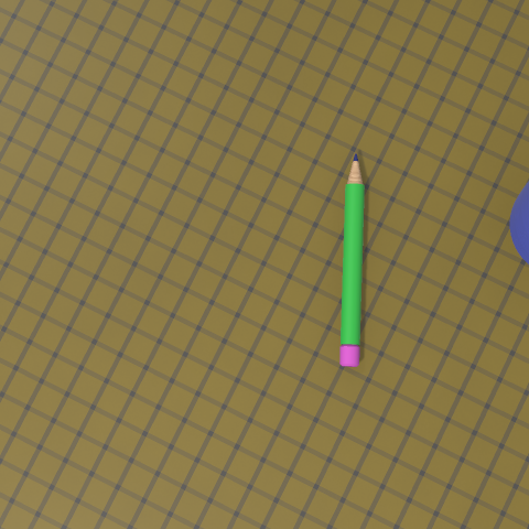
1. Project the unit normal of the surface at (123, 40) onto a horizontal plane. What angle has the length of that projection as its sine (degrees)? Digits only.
0
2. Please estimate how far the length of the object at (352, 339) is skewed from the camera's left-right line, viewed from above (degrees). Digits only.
88
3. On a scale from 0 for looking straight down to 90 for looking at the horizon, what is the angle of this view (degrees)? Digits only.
8
